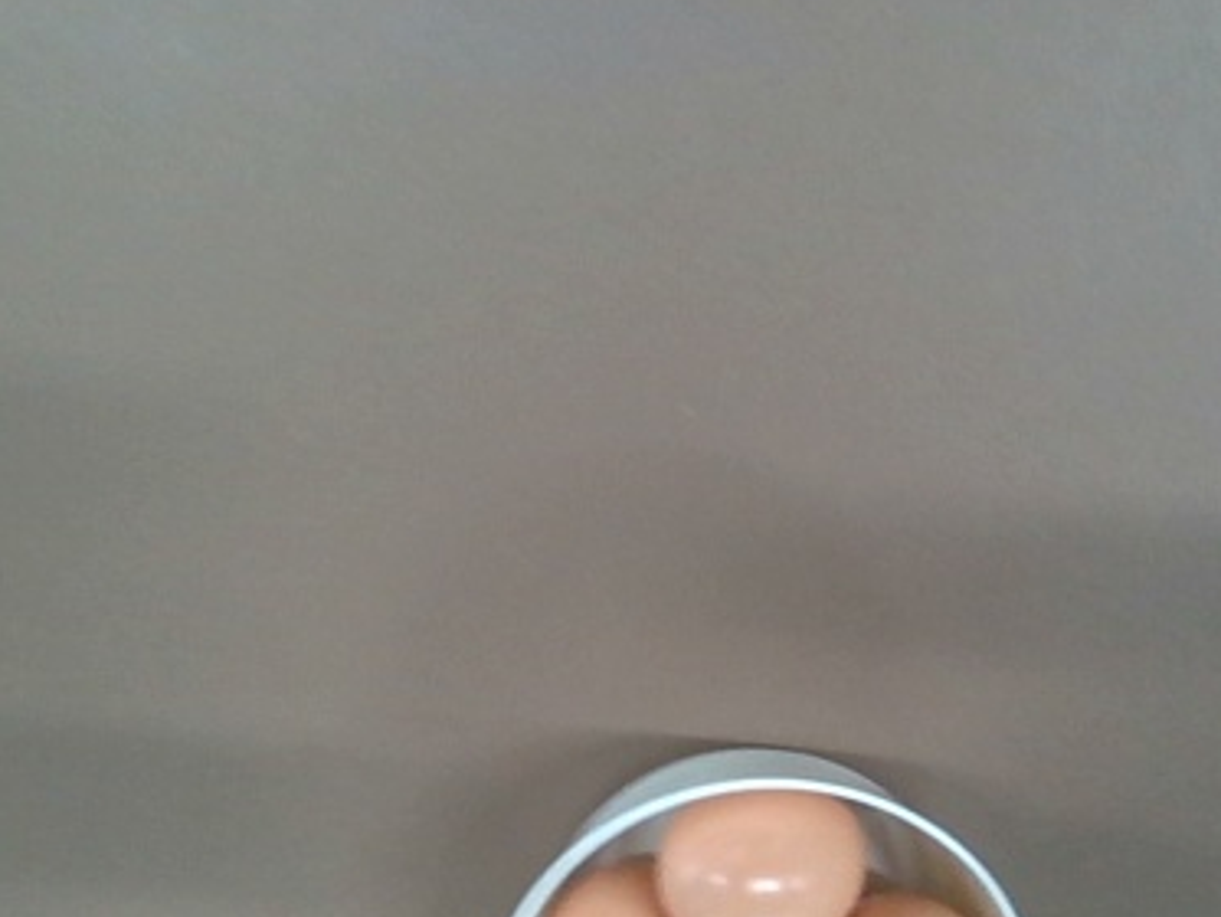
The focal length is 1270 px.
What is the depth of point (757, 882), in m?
0.26
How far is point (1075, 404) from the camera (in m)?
0.28
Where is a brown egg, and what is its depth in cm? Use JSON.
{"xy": [764, 862], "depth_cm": 26.3}
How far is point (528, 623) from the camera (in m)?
0.29
